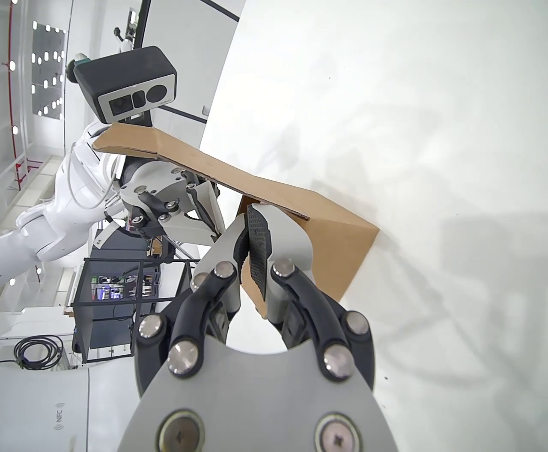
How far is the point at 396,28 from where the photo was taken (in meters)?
0.162

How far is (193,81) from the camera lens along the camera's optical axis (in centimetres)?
71.6

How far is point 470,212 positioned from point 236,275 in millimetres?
140

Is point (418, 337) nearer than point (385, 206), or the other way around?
point (418, 337)

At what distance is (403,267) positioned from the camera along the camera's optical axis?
0.465ft

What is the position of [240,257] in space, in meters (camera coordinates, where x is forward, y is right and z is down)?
(0.099, -0.013, 0.020)

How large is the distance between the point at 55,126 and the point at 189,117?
631.1 centimetres

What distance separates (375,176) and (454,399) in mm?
157

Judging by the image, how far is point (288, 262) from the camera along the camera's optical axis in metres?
0.083

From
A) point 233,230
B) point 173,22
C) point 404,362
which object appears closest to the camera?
point 233,230

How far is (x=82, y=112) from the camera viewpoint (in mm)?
4607

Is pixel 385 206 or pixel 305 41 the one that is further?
pixel 305 41

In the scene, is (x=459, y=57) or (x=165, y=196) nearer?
(x=459, y=57)

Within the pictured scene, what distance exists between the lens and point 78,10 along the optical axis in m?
3.623

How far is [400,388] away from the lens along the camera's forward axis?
0.131 m

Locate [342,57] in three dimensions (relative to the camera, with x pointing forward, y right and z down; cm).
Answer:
(21.0, 8.1, -16.8)

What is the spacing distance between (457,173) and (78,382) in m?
0.575

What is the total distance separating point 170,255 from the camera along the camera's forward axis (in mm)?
1885

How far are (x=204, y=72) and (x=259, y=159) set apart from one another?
1.972ft

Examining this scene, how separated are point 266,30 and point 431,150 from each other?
404 millimetres

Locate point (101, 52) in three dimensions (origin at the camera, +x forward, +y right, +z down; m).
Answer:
(4.168, -3.648, -3.582)

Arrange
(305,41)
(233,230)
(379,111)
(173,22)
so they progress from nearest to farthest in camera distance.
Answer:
(233,230), (379,111), (305,41), (173,22)

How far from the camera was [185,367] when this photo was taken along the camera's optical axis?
0.055 meters
